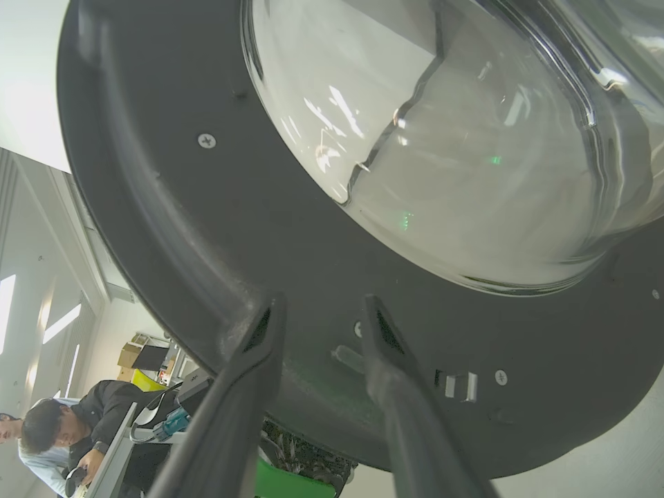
Question: I'd like the distance from the camera to the surface at <146, 228>. In centimetres, please. No need to be exact. Return JSON.
Answer: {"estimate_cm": 9}

Question: Length of the straight line joining the surface at <237, 237> and the surface at <158, 227>, in centimetres? No need to be exact. Return JSON.
Answer: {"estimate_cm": 2}

Question: What's the camera's distance to the surface at <237, 237>, in centimetres? No need to be exact. Return JSON.
Answer: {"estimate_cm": 9}

Question: From this vantage point, how far off is the surface at <512, 350>, in centimetres? No need to be exact. Return JSON.
Answer: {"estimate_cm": 11}

Question: The surface at <445, 334> to the surface at <234, 280>, how far, in centimetres? No need to be exact. Return JSON.
Answer: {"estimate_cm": 7}

Question: Range to the surface at <234, 280>, in centimetres? No need to be exact. Return JSON.
Answer: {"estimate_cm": 9}

Question: What distance separates the surface at <258, 253> from the camera, in centimetres? No need to be exact. Return JSON.
Answer: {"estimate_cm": 9}

